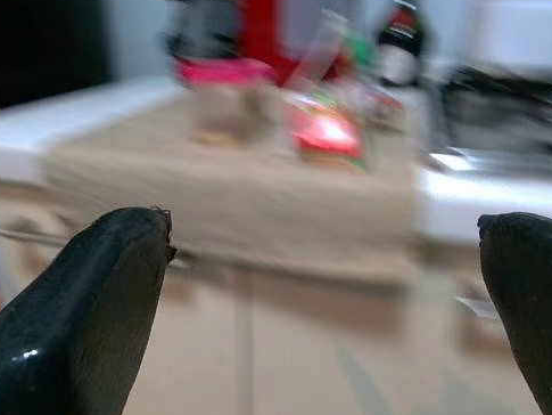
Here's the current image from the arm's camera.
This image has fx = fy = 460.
Which object has the greater depth, the surface at (433, 62) or the surface at (280, 348)? Tell me briefly.
I think the surface at (433, 62).
Depth of the surface at (269, 232) from the viewer? A rough figure will do. Tell me briefly.
About 37 cm.
Quick one: depth of the surface at (444, 403)? A rough figure will do. Tell me briefly.
Its depth is about 41 cm.
How far apart are the surface at (153, 241) and the surface at (215, 119) in real space, point to point? A rough figure will do. Tell me briefly.
About 34 cm.
what is distance between the surface at (394, 369) and the surface at (444, 403)
A rough figure will do. Tell me briefly.
About 5 cm apart.
Looking at this photo, what's the depth of the surface at (394, 369)? A rough figure will do. Tell me briefly.
About 42 cm from the camera.
Please give distance of the surface at (269, 232) from the surface at (433, 62). A rough figure will do. Tell me briefly.
~57 cm
